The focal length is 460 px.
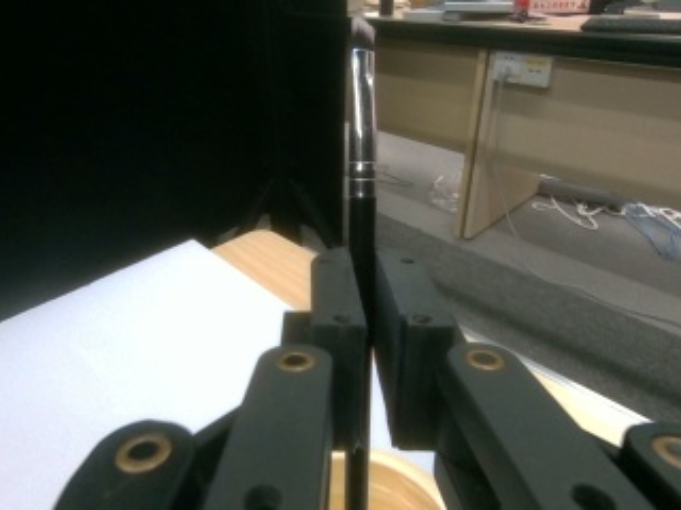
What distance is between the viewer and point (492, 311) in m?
1.551

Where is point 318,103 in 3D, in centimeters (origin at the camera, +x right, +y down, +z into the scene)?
(-6.4, -42.8, 129.9)

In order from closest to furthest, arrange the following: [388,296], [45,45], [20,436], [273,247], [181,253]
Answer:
[388,296], [20,436], [181,253], [273,247], [45,45]

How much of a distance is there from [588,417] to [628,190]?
1.349 m

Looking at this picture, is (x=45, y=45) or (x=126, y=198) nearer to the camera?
(x=45, y=45)

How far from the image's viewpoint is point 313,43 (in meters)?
1.218

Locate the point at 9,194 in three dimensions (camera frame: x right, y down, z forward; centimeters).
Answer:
(-57.2, -10.5, 76.4)

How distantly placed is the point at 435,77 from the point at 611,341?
1060 mm

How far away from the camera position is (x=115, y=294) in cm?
43.7

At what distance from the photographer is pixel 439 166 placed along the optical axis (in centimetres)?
252.8

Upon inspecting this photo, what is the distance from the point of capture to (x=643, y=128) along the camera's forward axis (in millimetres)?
1357

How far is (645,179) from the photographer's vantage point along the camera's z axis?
1.411 meters

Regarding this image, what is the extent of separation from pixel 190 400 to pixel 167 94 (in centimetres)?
84.8

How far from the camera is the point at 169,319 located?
0.407 metres

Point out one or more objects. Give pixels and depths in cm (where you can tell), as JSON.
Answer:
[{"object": "slim black brush", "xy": [358, 192]}, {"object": "wall socket", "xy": [520, 69], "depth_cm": 148.0}]

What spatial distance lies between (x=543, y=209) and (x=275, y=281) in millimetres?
1932

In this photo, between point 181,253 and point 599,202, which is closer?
point 181,253

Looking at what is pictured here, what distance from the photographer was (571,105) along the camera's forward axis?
4.765 ft
